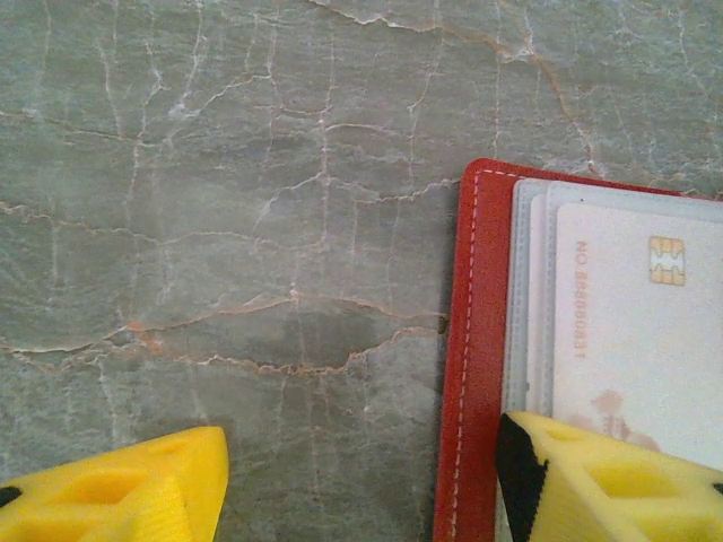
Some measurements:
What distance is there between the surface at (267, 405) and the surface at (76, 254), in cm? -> 5.6 centimeters
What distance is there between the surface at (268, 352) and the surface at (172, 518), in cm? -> 4.0 centimeters
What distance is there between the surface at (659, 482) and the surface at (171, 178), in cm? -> 11.3 centimeters
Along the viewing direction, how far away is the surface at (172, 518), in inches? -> 2.7 inches
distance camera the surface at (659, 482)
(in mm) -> 65 millimeters
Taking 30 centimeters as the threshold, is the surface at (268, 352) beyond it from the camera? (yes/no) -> no
